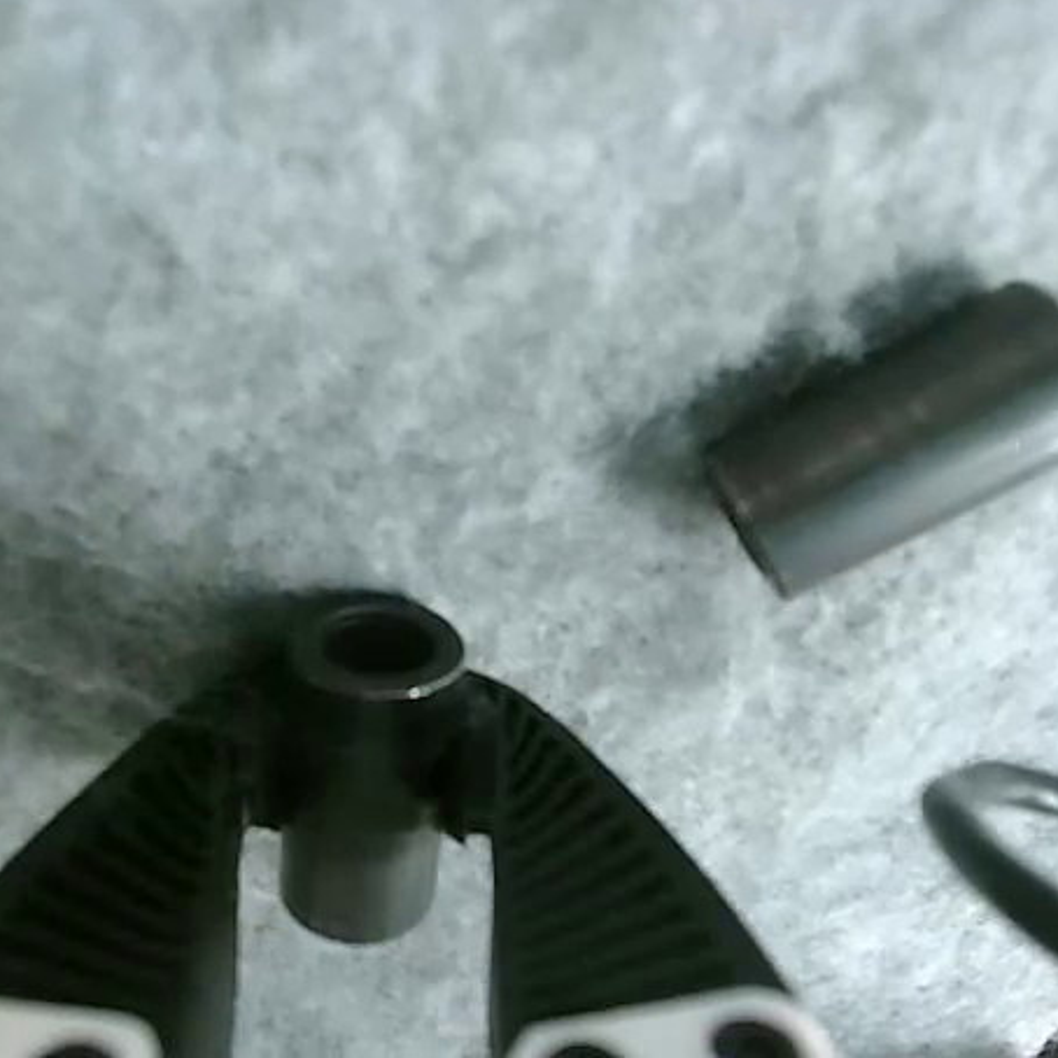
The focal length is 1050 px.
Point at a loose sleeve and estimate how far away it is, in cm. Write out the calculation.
Pixel: (914, 434)
Edge pixels: (870, 352), (959, 513)
Size in the image = √((959 - 870)² + (513 - 352)²) = 184 px
Real size ≈ 1.7 cm
Distance from the camera = focal length · real size / size in the image = 1050 · 1.7 / 184 = 9.7 cm
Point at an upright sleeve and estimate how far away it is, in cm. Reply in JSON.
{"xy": [357, 875], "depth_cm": 10.8}
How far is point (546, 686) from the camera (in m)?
0.124
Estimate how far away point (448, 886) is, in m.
0.145
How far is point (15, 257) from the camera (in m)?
0.081
